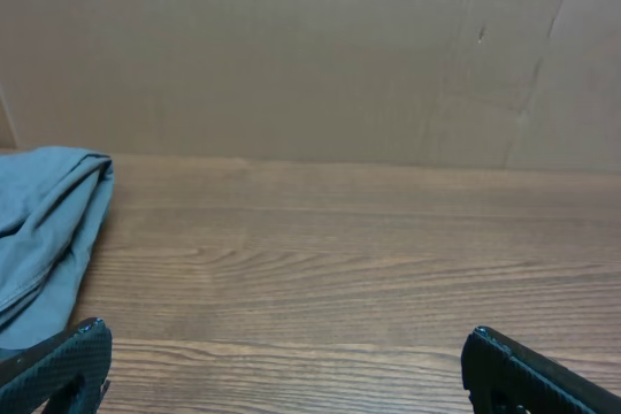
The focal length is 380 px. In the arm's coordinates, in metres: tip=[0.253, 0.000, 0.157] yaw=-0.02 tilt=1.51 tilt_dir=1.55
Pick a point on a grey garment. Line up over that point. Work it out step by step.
Grey garment: pixel (14, 207)
Spot straight below the gripper: below the picture
Error right in the picture: about -0.237 m
Error up in the picture: about 0.213 m
Picture right, in the arm's axes = (cos(yaw), sin(yaw)) = (cos(-0.02), sin(-0.02)) = (1.000, -0.020)
Picture up, in the arm's axes = (-sin(yaw), cos(yaw)) = (0.020, 1.000)
Move = error right * picture right + error up * picture up = -0.237 * (1.000, -0.020) + 0.213 * (0.020, 1.000) = (-0.233, 0.218) m
New position = tip + move = (0.253, 0.000) + (-0.233, 0.218) = (0.020, 0.218) m
Distance to move = sqrt((-0.233)^2 + 0.218^2) = 0.319 m
Lined up to begin with (within 0.02 m)? 0.319 >= 0.02, so no
